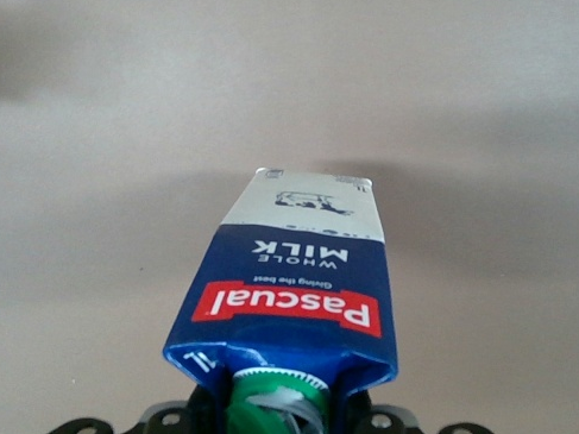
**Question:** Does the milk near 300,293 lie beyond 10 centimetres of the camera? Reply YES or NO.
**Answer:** YES.

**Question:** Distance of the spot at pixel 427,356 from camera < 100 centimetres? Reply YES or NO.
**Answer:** YES.

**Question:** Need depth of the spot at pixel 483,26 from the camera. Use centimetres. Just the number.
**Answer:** 38.6

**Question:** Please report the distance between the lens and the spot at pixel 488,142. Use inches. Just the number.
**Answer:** 16.1

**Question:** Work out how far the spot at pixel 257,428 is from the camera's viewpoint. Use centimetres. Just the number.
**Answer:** 12.3

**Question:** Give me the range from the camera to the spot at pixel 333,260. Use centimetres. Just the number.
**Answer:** 17.3

